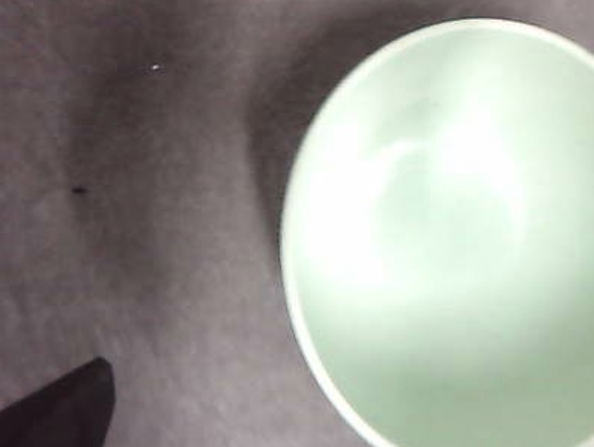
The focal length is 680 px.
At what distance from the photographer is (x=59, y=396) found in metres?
0.110

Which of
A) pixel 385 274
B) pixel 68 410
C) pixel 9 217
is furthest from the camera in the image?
pixel 385 274

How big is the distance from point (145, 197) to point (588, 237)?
0.158m

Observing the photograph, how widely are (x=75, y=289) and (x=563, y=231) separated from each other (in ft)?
0.563

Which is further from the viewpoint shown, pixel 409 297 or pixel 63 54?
pixel 409 297

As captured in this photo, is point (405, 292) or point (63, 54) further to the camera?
point (405, 292)

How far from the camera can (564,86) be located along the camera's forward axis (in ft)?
0.728

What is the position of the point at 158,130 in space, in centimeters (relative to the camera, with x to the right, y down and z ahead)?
(-4.6, -3.1, 23.5)

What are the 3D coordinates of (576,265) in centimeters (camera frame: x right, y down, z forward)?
(10.3, 1.6, 24.5)

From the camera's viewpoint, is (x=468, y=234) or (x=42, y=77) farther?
(x=468, y=234)

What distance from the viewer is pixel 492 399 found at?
0.228 metres

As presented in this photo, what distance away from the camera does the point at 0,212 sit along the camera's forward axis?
0.733 ft

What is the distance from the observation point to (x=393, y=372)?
0.228 meters

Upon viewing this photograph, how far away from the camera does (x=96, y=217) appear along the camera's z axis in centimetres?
22.9

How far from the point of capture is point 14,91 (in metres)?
0.226

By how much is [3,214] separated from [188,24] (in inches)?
3.37

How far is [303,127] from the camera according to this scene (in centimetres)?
24.7

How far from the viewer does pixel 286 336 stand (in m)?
0.244

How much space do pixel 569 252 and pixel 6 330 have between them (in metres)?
0.193

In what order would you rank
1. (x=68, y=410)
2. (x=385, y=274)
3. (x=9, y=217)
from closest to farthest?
1. (x=68, y=410)
2. (x=9, y=217)
3. (x=385, y=274)

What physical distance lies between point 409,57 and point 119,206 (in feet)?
0.346

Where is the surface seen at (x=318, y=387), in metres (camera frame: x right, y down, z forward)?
(0.008, 0.059, 0.246)

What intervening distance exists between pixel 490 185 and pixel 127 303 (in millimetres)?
137
